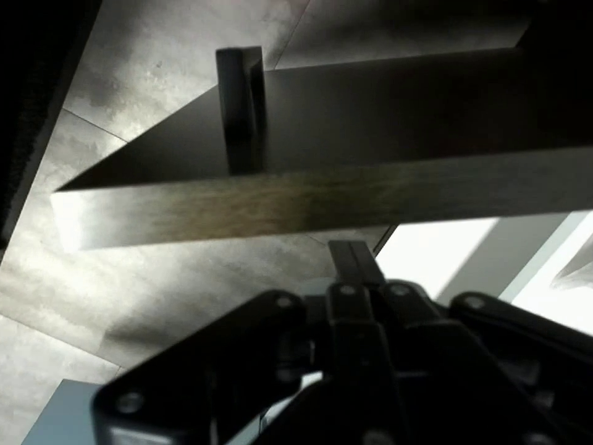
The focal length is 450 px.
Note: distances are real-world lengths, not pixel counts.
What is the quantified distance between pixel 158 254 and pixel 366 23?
564mm

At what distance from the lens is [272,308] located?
0.117m

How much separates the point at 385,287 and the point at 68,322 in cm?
96.6

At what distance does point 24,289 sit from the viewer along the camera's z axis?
897 mm

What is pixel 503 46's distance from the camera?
772mm

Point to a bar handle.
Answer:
(236, 105)

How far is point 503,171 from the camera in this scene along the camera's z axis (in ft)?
0.436

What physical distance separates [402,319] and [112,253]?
0.858 meters

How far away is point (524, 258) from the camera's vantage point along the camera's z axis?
454 mm

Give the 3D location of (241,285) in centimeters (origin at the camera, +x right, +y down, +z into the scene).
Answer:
(-11.1, 12.7, 91.1)

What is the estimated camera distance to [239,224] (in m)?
0.134

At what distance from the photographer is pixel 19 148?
78.5cm

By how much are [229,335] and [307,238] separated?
77.4cm

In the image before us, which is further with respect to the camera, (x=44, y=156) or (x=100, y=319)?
(x=100, y=319)

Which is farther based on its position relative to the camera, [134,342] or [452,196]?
[134,342]

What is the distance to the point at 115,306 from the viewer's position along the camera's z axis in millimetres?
921

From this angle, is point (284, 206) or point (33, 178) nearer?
point (284, 206)

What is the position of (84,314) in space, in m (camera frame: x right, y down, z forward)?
(-0.445, 0.195, 0.924)
